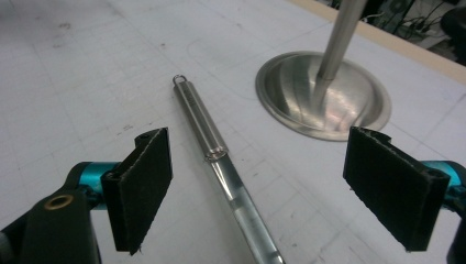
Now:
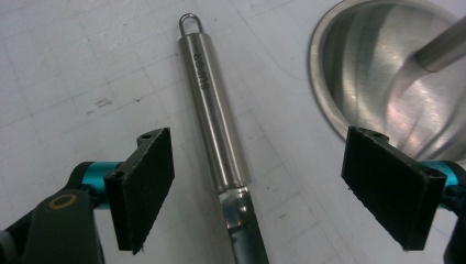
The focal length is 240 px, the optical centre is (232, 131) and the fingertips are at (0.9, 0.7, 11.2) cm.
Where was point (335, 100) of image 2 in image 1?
[284, 112]
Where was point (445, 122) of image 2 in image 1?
[359, 112]
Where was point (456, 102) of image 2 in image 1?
[358, 97]
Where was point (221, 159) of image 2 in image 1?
[206, 138]
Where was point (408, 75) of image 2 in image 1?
[323, 89]
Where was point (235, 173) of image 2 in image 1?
[216, 143]
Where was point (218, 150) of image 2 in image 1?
[203, 134]
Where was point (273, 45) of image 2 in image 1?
[232, 84]
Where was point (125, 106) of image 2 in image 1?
[142, 127]
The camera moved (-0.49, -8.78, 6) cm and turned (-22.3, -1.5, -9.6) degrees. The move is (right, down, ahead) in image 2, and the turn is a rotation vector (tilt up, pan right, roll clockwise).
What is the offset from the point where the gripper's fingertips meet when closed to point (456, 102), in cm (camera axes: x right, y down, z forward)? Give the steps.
Same point in image 1: (358, 97)
Lens distortion: small
Without the rotation = (358, 97) rotated by (22.3, 1.5, 9.6) degrees = (396, 17)
Parallax in y = 17 - 102 = -85 px
Pixels from centre = 17 - 131 = -114 px
Depth = (focal length · move down - pixels from centre · move ahead) / parallax = (240 · (-8.78) - (-114) · 6) / (-85) = (-2107.2 - (-684)) / (-85) = -1423.2 / (-85) = 16.7 cm
Right of the camera = (x - centre x) · depth / focal length = (456 - 232) · 16.7 / 240 = 15.6 cm
Down from the camera = (y - centre y) · depth / focal length = (102 - 131) · 16.7 / 240 = -2.0 cm
Offset = (right, down, depth) - fingertips = (15.6, -2.0, 16.7) - (0.9, 0.7, 11.2) = (14.7, -2.7, 5.5) cm
Between the fingers? no
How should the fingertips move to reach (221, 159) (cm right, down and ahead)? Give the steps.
Same point in image 1: (206, 138)
Lens distortion: small
Without the rotation = (206, 138) rotated by (22.3, 1.5, 9.6) degrees = (218, 37)
Parallax in y = 37 - 159 = -122 px
Pixels from centre = 37 - 131 = -94 px
Depth = (focal length · move down - pixels from centre · move ahead) / parallax = (240 · (-8.78) - (-94) · 6) / (-122) = (-2107.2 - (-564)) / (-122) = -1543.2 / (-122) = 12.6 cm
Right of the camera = (x - centre x) · depth / focal length = (221 - 232) · 12.6 / 240 = -0.6 cm
Down from the camera = (y - centre y) · depth / focal length = (159 - 131) · 12.6 / 240 = 1.5 cm
Offset = (right, down, depth) - fingertips = (-0.6, 1.5, 12.6) - (0.9, 0.7, 11.2) = (-1.5, 0.8, 1.4) cm
Between the fingers? maybe
